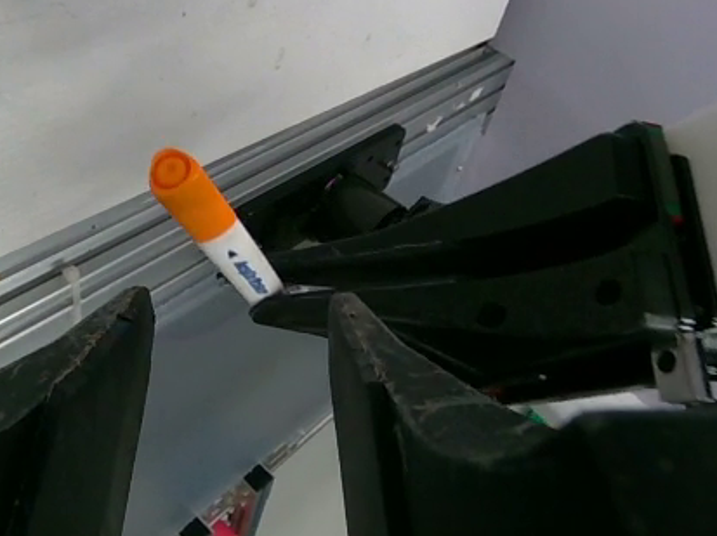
the orange cap located at 181,186 - width ... 0.012 meters
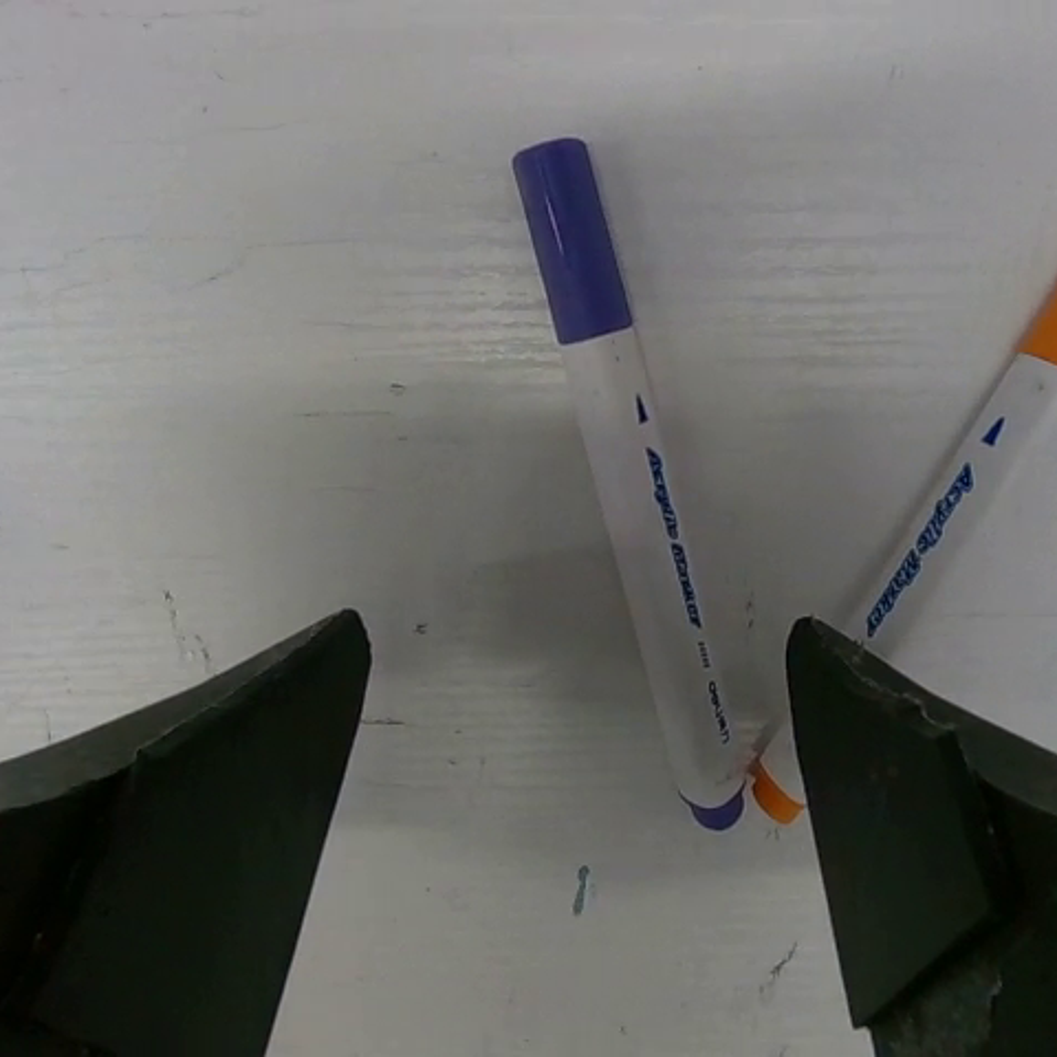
the blue cap located at 553,170 - width ... 0.012 meters
